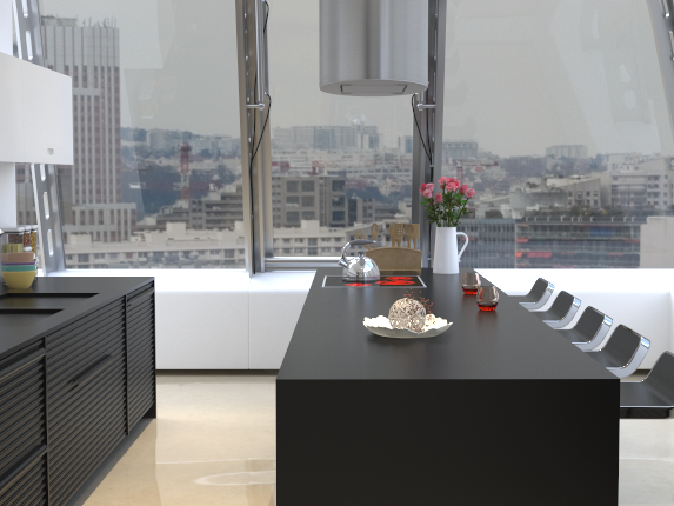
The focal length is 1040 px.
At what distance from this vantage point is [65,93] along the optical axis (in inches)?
238

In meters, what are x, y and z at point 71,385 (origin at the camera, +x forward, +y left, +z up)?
(4.42, 1.12, -0.56)

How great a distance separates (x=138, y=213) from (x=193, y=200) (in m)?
0.44

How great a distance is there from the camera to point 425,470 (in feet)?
10.0

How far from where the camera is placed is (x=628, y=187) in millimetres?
7799

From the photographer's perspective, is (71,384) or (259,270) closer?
(71,384)

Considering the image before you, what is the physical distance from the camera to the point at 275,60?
7513mm

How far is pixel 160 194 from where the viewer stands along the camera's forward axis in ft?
25.8

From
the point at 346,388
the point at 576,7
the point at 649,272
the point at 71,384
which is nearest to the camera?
the point at 346,388

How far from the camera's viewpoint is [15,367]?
3.64m

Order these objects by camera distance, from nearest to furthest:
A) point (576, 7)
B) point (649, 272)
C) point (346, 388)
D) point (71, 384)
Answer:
point (346, 388), point (71, 384), point (576, 7), point (649, 272)

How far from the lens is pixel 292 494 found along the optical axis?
3070 mm

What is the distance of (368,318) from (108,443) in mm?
1790

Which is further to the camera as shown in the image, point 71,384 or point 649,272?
point 649,272

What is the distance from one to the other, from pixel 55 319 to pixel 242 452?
5.06 ft

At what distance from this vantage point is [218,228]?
7.97 meters

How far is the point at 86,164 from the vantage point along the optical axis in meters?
7.81

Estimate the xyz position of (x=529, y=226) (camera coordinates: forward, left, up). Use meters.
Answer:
(7.92, -1.47, 0.20)

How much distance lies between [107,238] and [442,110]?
8.94ft

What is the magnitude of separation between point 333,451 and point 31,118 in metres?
3.09

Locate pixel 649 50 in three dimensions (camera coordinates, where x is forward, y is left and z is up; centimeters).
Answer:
(744, -225, 146)

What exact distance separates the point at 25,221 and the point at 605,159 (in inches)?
173
